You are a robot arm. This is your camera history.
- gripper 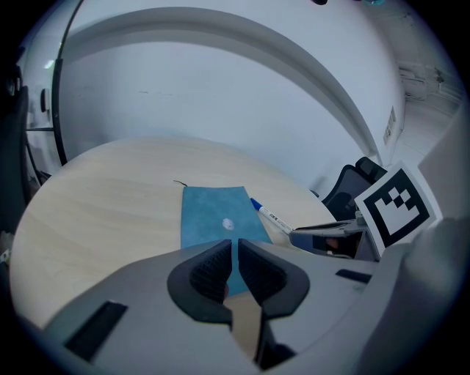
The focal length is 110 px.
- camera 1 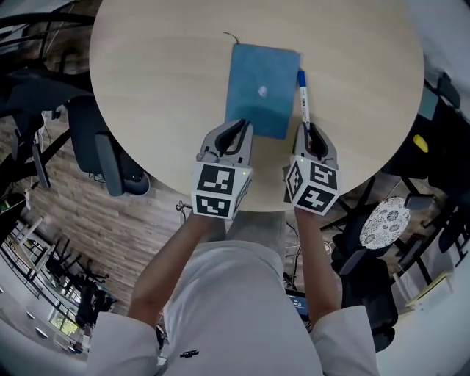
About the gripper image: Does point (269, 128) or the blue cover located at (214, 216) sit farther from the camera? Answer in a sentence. I'd go with point (269, 128).
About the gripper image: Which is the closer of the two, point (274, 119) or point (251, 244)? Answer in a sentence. Point (251, 244) is in front.
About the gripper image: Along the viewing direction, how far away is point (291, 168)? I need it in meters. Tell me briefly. Looks like 0.965 m.
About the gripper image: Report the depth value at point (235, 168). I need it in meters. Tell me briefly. Approximately 0.434 m.
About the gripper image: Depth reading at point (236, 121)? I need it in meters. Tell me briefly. Looks like 0.671 m.
